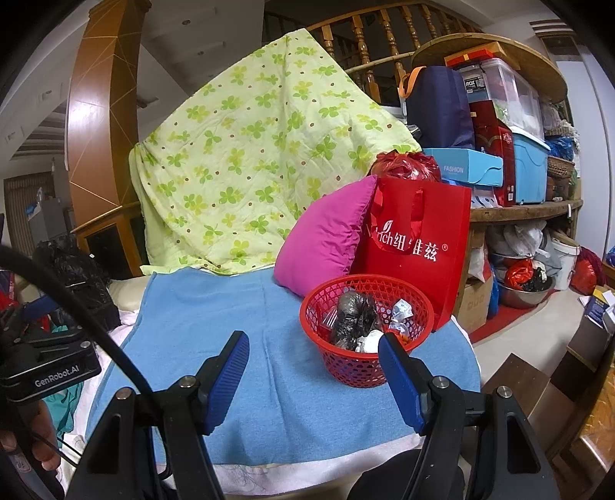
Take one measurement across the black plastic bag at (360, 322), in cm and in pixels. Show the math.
True size ≈ 7.6 cm
Edge pixels: (336, 317), (381, 327)
Size in the image = √((381 − 336)² + (327 − 317)²) = 46 px
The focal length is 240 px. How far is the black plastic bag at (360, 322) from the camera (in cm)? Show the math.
Depth = focal length × true size / size in the image = 240 × 7.6 / 46 = 39.7 cm
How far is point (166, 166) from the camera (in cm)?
102.4
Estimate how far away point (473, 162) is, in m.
0.54
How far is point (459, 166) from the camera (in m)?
0.57
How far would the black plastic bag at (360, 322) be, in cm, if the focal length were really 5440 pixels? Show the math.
Depth = focal length × true size / size in the image = 5440 × 7.6 / 46 = 898.8 cm
